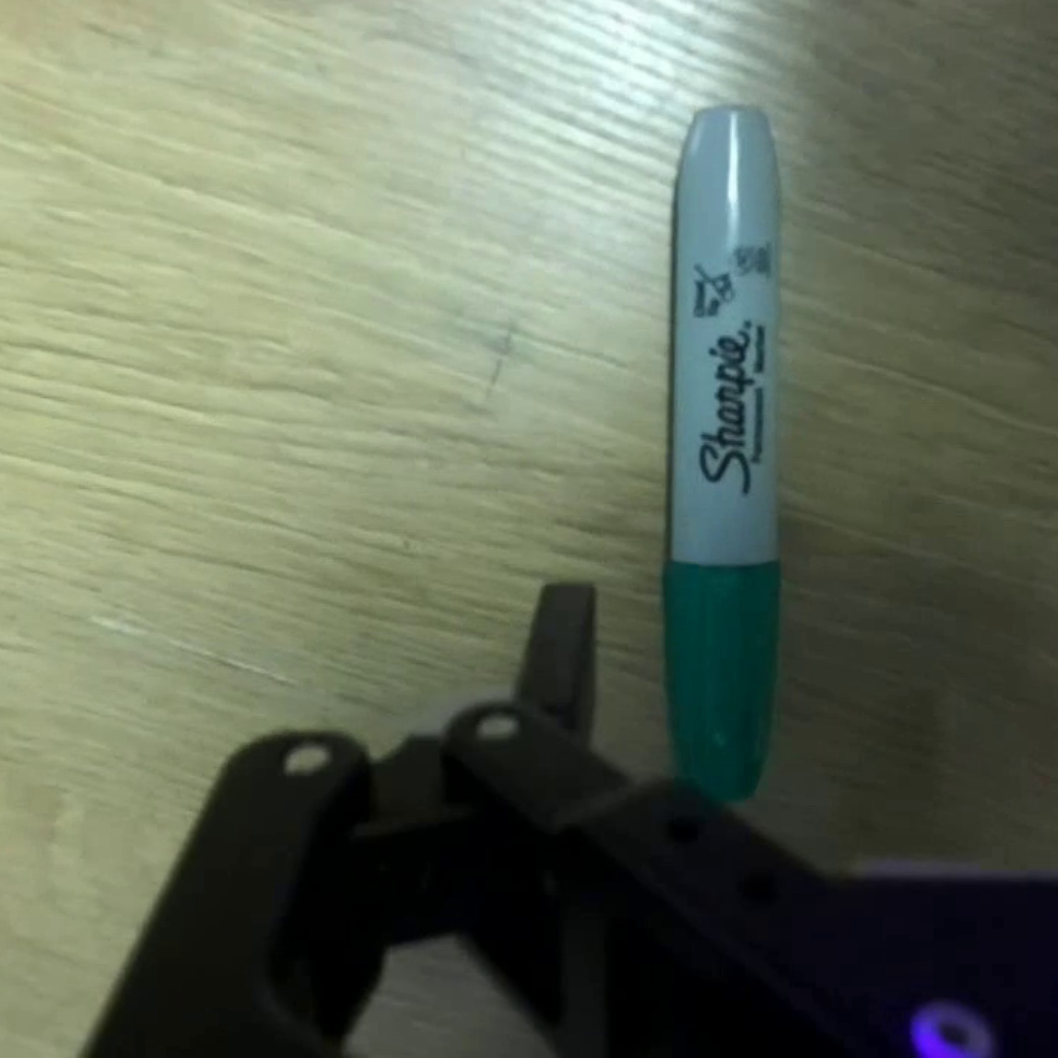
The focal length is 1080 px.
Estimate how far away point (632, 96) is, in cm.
21.7
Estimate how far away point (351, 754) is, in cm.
11.5
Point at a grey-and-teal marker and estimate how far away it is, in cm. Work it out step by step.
Pixel: (726, 254)
Endpoints: (670, 452), (776, 452)
Apparent size = 776 - 670 = 106 px
Actual size ≈ 2.1 cm
Distance from the camera = focal length × actual size / apparent size = 1080 × 2.1 / 106 = 21.4 cm
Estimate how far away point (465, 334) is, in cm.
22.4
